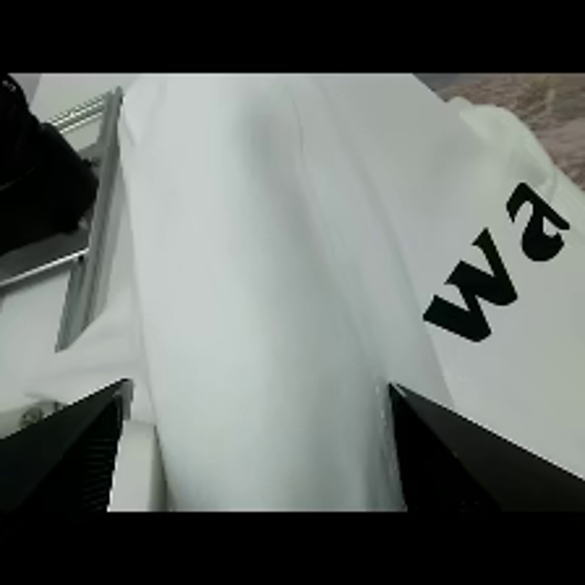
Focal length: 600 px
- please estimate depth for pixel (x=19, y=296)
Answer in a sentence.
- The depth is 24.9 inches.
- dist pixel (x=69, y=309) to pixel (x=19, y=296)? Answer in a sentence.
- That's roughly 3.5 inches.
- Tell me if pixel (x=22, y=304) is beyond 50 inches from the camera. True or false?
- false
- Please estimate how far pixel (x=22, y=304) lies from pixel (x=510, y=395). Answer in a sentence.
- The distance is about 19.0 inches.
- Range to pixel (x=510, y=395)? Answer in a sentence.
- I'd estimate 13.3 inches.
